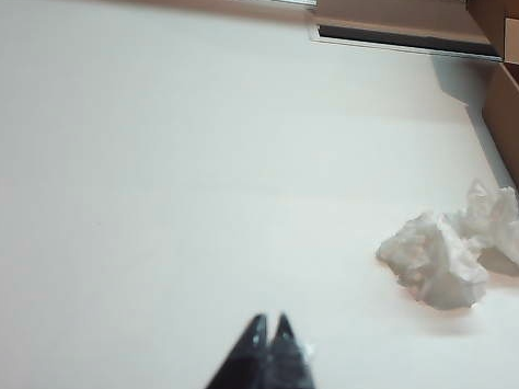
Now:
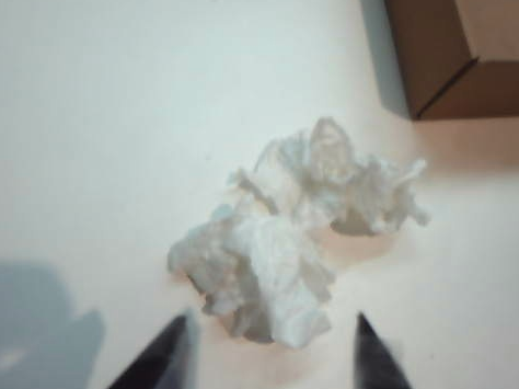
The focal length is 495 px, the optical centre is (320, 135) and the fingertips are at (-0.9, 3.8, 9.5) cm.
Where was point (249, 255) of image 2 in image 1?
[435, 228]
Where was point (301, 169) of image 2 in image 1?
[460, 225]
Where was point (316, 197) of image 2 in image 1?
[471, 238]
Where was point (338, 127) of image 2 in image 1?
[485, 188]
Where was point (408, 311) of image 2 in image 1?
out of view
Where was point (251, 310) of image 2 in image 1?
[432, 274]
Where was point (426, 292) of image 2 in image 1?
out of view
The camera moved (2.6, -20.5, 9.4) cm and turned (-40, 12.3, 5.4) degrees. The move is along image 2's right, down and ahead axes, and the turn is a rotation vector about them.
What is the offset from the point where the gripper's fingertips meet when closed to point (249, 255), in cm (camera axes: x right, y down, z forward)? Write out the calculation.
Same point in image 1: (435, 228)
Lens distortion: small
With the camera's turn undone = (435, 228) rotated by (40, -12.3, -5.4) degrees = (321, -150)
Disparity in y = -150 - 255 = -405 px
Pixels from centre = -150 - 135 = -285 px
Depth = (focal length * move down - pixels from centre * move ahead) / disparity = (495 * (-20.5) - (-285) * 9.4) / (-405) = (-10147.5 - (-2679)) / (-405) = -7468.5 / (-405) = 18.4 cm
Right of the camera = (x - centre x) * depth / focal length = (249 - 320) * 18.4 / 495 = -2.6 cm
Down from the camera = (y - centre y) * depth / focal length = (255 - 135) * 18.4 / 495 = 4.5 cm
From the fingertips = (right, down, depth) - fingertips = (-2.6, 4.5, 18.4) - (-0.9, 3.8, 9.5) = (-1.7, 0.7, 8.9) cm
Between the fingers? no
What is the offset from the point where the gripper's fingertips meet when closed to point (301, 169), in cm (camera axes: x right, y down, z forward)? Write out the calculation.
Same point in image 1: (460, 225)
Lens distortion: small
With the camera's turn undone = (460, 225) rotated by (40, -12.3, -5.4) degrees = (348, -155)
Disparity in y = -155 - 169 = -324 px
Pixels from centre = -155 - 135 = -290 px
Depth = (focal length * move down - pixels from centre * move ahead) / disparity = (495 * (-20.5) - (-290) * 9.4) / (-324) = (-10147.5 - (-2726)) / (-324) = -7421.5 / (-324) = 22.9 cm
Right of the camera = (x - centre x) * depth / focal length = (301 - 320) * 22.9 / 495 = -0.9 cm
Down from the camera = (y - centre y) * depth / focal length = (169 - 135) * 22.9 / 495 = 1.6 cm
From the fingertips = (right, down, depth) - fingertips = (-0.9, 1.6, 22.9) - (-0.9, 3.8, 9.5) = (0.0, -2.2, 13.4) cm
Between the fingers? no
